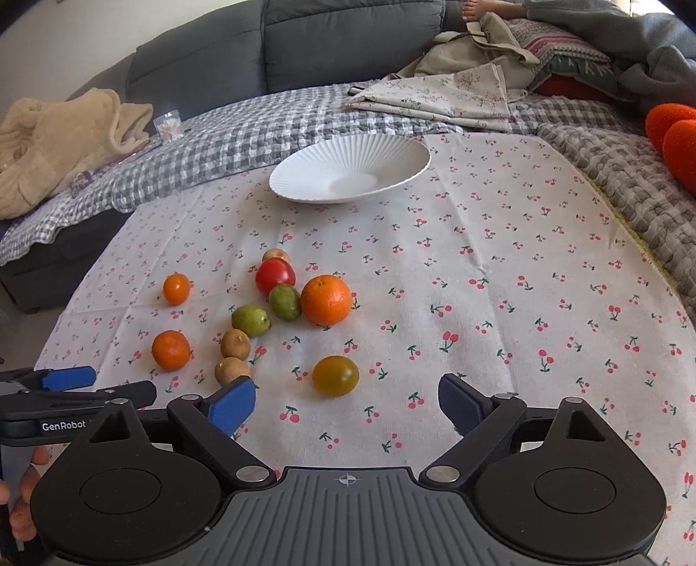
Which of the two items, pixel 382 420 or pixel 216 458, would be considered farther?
pixel 382 420

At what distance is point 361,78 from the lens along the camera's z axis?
2.651ft

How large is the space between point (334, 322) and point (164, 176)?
0.543 metres

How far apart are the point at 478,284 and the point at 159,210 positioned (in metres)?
0.558

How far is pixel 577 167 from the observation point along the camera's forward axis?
1.156 feet

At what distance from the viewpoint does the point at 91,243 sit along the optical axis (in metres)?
0.655

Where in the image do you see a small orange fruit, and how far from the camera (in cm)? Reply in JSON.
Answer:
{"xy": [176, 288], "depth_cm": 31.6}

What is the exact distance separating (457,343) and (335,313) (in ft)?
0.320

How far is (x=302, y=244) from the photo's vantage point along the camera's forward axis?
0.357 m

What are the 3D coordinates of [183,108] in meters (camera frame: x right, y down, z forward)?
(-0.582, -0.679, 0.889)

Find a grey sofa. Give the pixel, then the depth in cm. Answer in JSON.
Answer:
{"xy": [339, 47], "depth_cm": 75.7}

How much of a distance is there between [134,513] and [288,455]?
170 mm

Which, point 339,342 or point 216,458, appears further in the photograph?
point 339,342

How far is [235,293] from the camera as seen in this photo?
0.317 m

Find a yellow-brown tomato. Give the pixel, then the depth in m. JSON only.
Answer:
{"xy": [336, 375], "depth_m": 0.213}

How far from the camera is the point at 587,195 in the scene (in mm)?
309

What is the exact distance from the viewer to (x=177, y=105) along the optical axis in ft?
2.900

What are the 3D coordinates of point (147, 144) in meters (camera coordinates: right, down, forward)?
(-0.702, -0.547, 0.879)

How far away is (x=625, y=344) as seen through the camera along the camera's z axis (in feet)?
0.613

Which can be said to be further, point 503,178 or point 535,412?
point 503,178

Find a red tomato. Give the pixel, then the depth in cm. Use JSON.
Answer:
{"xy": [275, 275], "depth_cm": 29.1}
